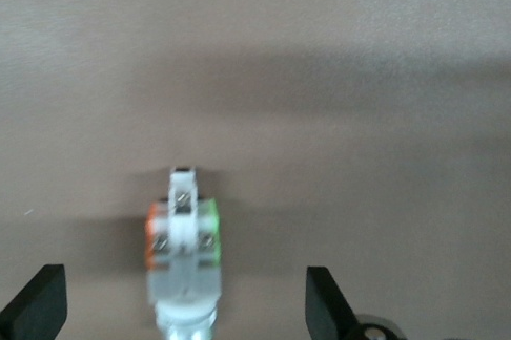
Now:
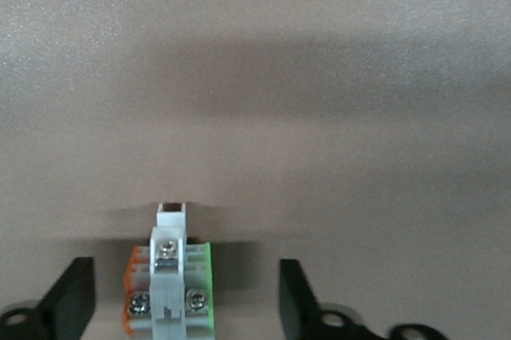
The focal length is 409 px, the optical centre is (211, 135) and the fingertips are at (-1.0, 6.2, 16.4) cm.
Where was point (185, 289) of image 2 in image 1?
[197, 232]
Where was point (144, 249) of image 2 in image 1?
[159, 205]
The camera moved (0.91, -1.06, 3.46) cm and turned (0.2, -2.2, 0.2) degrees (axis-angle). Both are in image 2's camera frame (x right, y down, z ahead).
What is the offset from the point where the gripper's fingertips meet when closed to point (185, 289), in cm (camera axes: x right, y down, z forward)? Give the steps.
In image 1: (197, 232)
Lens distortion: small
With the camera's turn undone = (197, 232) rotated by (-0.2, 2.2, -0.2) degrees = (213, 233)
Shift in y = 233 - 289 = -56 px
Pixels from centre = 233 - 135 = 98 px
Depth = (focal length · move down - pixels from centre · move ahead) / shift = (409 · (-1.06) - 98 · 3.46) / (-56) = (-433.54 - 339.08) / (-56) = -772.62 / (-56) = 13.8 cm
Right of the camera = (x - centre x) · depth / focal length = (185 - 211) · 13.8 / 409 = -0.9 cm
Down from the camera = (y - centre y) · depth / focal length = (289 - 135) · 13.8 / 409 = 5.2 cm
Offset = (right, down, depth) - fingertips = (-0.9, 5.2, 13.8) - (-1.0, 6.2, 16.4) = (0.1, -1.0, -2.6) cm
Between the fingers? maybe
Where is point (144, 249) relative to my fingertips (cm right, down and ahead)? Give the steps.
In image 1: (159, 205)
Lens distortion: small
With the camera's turn undone = (159, 205) rotated by (-0.2, 2.2, -0.2) degrees = (175, 206)
Shift in y = 206 - 249 = -43 px
Pixels from centre = 206 - 135 = 71 px
Depth = (focal length · move down - pixels from centre · move ahead) / shift = (409 · (-1.06) - 71 · 3.46) / (-43) = (-433.54 - 245.66) / (-43) = -679.2 / (-43) = 15.8 cm
Right of the camera = (x - centre x) · depth / focal length = (144 - 211) · 15.8 / 409 = -2.6 cm
Down from the camera = (y - centre y) · depth / focal length = (249 - 135) · 15.8 / 409 = 4.4 cm
Offset = (right, down, depth) - fingertips = (-2.6, 4.4, 15.8) - (-1.0, 6.2, 16.4) = (-1.6, -1.8, -0.6) cm
Between the fingers? no
